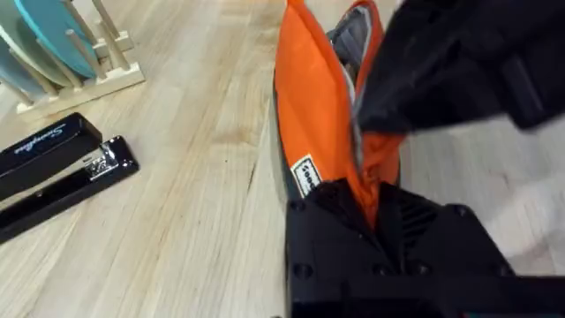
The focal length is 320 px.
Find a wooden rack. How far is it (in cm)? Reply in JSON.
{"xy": [115, 42], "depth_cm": 32.4}
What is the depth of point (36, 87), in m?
0.312
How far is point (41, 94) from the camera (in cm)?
32.2
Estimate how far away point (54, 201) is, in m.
0.266
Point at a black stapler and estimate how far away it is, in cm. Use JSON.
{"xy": [65, 147], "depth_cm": 24.0}
